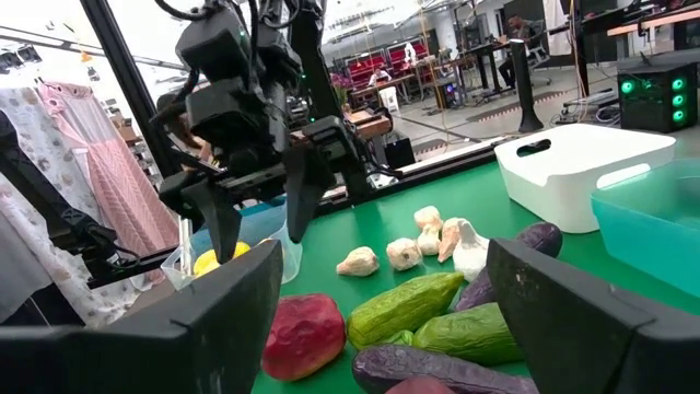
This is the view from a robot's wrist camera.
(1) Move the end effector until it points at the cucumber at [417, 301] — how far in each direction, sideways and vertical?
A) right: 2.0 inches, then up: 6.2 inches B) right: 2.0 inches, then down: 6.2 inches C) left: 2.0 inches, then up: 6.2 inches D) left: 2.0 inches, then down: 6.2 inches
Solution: B)
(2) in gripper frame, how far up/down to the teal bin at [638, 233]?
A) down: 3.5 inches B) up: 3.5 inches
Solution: A)
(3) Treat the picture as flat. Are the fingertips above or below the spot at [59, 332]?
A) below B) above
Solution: B)
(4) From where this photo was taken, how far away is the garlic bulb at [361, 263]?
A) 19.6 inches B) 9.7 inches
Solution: A)
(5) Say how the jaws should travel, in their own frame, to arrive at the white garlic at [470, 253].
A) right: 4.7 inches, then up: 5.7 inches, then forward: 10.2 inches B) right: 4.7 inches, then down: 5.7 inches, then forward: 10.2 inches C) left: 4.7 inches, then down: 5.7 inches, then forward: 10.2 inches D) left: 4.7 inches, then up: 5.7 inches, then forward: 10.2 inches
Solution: B)
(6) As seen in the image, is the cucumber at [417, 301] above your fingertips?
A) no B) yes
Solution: A)
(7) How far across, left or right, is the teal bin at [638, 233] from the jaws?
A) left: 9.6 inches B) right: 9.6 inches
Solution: B)
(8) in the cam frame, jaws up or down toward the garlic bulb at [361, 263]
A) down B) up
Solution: A)
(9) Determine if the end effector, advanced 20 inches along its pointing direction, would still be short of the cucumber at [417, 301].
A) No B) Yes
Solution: A)
